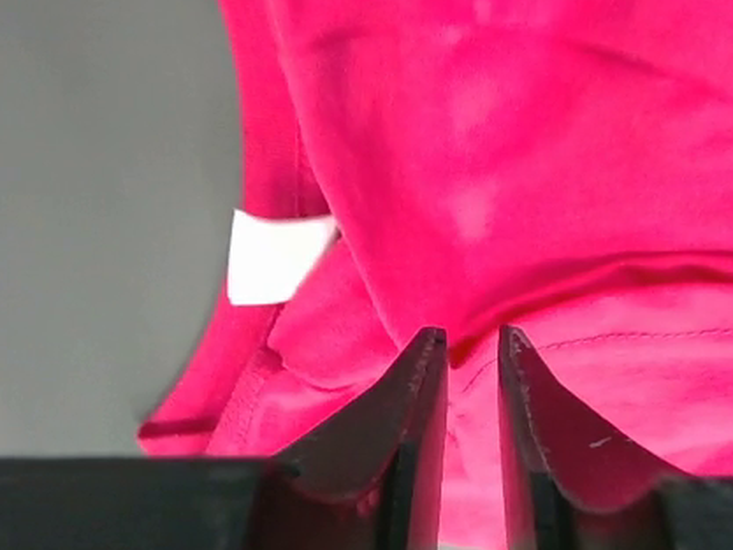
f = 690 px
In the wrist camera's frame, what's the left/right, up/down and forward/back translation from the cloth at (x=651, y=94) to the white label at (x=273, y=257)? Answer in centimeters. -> left by 8.8 cm, down by 3.6 cm and forward by 2.1 cm
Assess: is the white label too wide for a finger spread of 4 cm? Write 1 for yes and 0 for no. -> 0
